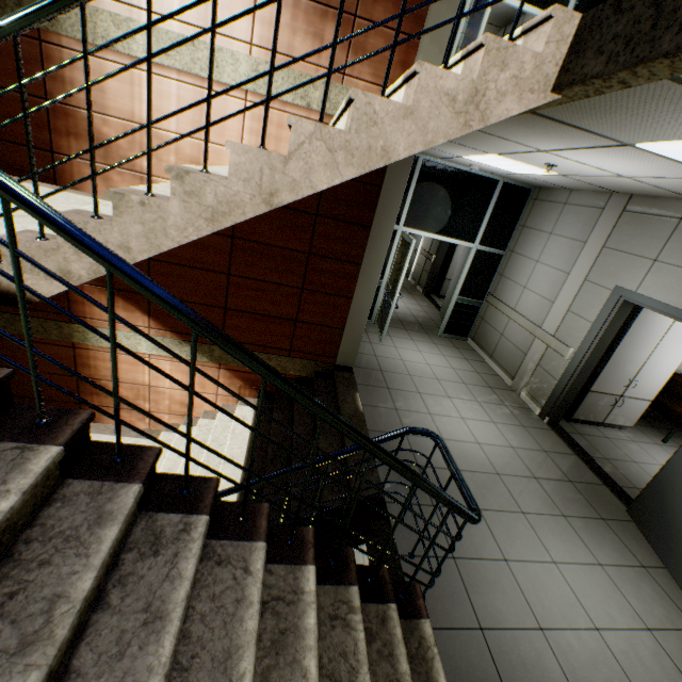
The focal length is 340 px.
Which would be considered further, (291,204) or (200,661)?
(291,204)

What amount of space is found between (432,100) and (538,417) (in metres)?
5.17

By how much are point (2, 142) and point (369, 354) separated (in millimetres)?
5329

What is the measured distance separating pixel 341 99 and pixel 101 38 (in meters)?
2.45

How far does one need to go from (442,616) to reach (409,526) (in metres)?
1.06

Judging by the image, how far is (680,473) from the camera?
3385 mm

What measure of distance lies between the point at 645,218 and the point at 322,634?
5585mm

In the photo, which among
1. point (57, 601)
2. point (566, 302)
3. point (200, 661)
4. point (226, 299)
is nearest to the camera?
point (57, 601)

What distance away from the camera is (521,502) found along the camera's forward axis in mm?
3641

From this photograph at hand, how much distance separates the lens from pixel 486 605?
8.48 ft

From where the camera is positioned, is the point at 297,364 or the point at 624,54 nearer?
the point at 624,54

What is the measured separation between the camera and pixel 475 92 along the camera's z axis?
5.43 ft

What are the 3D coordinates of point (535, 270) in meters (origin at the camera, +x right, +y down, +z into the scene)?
(3.44, -1.25, 6.03)

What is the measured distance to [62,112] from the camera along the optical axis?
366 centimetres

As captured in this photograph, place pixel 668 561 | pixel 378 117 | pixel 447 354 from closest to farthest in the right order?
pixel 378 117 < pixel 668 561 < pixel 447 354

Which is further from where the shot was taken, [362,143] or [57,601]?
[362,143]

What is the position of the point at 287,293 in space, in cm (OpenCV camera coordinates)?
(-76, -67, 481)

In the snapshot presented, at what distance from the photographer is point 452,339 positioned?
7641 mm

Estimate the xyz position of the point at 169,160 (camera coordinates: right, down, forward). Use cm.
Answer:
(-198, -209, 396)

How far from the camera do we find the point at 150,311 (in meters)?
4.73

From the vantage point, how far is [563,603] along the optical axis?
274 cm

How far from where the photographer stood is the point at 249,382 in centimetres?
540

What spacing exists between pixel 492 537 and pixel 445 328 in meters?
4.99
